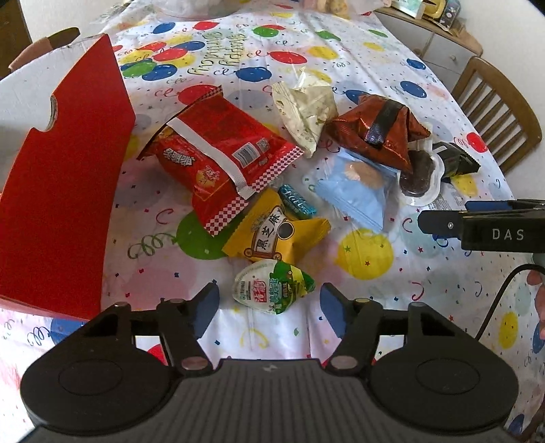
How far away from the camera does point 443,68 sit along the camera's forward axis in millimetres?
627

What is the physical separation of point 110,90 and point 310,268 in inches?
8.04

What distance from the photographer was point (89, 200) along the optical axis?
13.9 cm

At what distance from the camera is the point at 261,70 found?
0.261 m

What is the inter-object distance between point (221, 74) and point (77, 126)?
7.40 inches

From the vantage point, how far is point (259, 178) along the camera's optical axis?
17.8 cm

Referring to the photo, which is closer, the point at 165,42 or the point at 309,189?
the point at 309,189

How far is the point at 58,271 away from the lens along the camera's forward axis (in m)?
0.100

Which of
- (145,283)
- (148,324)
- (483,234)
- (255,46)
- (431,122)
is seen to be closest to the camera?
(148,324)

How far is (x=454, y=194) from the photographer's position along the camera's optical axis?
210 mm

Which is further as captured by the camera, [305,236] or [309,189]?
[309,189]

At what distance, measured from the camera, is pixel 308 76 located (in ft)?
0.644

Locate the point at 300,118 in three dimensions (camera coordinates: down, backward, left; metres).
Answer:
(-0.083, -0.181, -0.023)

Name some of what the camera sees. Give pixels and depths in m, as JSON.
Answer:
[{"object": "cream wrapper", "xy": [303, 112], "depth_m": 0.179}, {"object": "small green-and-white sealed cup", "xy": [272, 286], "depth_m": 0.138}, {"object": "pale blue packet", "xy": [357, 191], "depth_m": 0.173}, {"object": "red cardboard box", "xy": [68, 177], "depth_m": 0.113}, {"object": "small teal candy", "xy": [296, 201], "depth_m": 0.178}, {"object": "brown foil bag", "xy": [374, 133], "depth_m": 0.176}]

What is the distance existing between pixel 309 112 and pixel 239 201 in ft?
0.284

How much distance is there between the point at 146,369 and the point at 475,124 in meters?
1.101

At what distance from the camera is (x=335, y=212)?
18.5 cm

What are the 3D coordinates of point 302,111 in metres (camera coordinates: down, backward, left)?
(-0.087, -0.178, -0.025)
